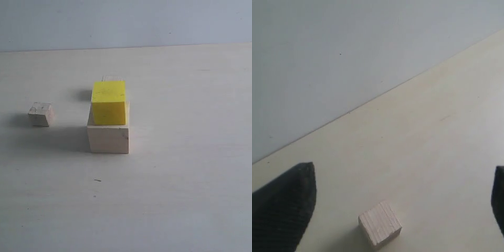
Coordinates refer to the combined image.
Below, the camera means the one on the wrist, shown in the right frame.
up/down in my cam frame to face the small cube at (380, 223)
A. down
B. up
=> A.
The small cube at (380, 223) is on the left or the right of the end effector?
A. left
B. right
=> A.
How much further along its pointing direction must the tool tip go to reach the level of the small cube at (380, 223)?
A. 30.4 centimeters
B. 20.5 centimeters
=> B.
